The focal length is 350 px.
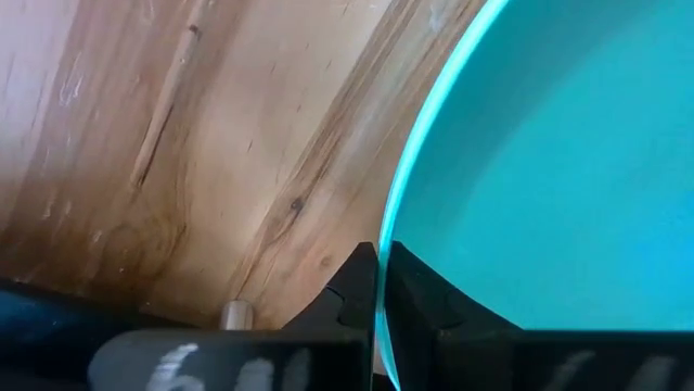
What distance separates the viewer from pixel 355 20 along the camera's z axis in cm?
10.0

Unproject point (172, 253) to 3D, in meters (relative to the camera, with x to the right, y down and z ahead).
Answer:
(-0.067, 0.021, 0.133)

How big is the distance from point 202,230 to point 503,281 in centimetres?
11.8

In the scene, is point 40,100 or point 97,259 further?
point 97,259

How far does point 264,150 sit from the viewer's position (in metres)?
0.117

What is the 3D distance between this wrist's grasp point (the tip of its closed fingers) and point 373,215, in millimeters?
30

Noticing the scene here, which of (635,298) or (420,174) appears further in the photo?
(635,298)

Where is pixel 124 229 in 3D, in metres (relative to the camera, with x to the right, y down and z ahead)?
(-0.081, 0.011, 0.125)

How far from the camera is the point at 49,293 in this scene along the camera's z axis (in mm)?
108

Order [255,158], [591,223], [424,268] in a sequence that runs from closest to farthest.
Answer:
[424,268] → [255,158] → [591,223]

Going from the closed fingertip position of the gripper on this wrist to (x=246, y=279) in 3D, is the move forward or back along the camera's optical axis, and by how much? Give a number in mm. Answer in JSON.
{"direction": "forward", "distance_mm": 35}

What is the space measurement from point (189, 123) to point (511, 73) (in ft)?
0.321

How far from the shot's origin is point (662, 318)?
6.44 inches

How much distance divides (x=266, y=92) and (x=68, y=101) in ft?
0.185

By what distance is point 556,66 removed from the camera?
0.342 ft

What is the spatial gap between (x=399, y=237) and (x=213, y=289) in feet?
0.277

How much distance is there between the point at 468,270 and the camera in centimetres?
13.2

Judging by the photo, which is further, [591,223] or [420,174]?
[591,223]

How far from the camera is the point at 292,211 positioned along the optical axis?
0.429 feet

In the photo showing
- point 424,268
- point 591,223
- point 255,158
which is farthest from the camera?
point 591,223

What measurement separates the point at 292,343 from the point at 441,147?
0.082 metres

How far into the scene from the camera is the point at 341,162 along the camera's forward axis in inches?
4.85

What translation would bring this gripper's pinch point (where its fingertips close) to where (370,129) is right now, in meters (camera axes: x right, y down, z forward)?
(-0.003, -0.042, 0.009)

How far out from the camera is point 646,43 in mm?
105

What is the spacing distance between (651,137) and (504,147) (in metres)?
0.057

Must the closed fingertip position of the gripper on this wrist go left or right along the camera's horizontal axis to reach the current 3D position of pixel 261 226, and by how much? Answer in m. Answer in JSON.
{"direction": "left", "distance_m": 0.043}

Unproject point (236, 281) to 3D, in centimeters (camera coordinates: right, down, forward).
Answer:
(-4.6, 3.4, 14.5)
